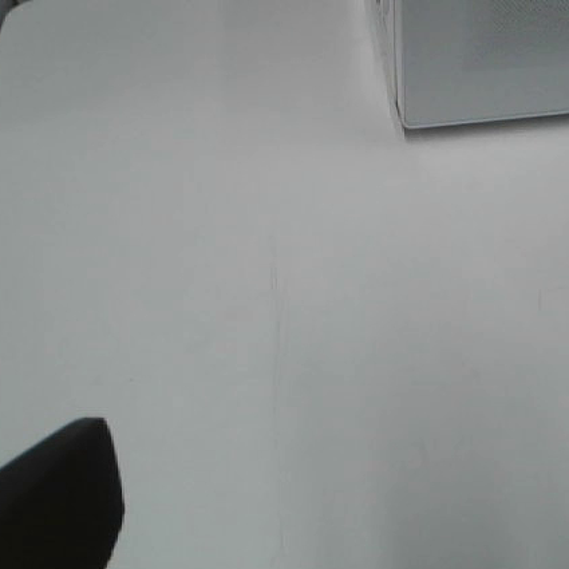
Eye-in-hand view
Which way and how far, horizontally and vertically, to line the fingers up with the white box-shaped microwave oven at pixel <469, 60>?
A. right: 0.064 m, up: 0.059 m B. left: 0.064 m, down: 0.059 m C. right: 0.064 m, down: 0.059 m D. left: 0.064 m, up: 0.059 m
A. right: 0.064 m, up: 0.059 m
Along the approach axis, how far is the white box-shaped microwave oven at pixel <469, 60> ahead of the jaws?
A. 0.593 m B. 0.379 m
B. 0.379 m
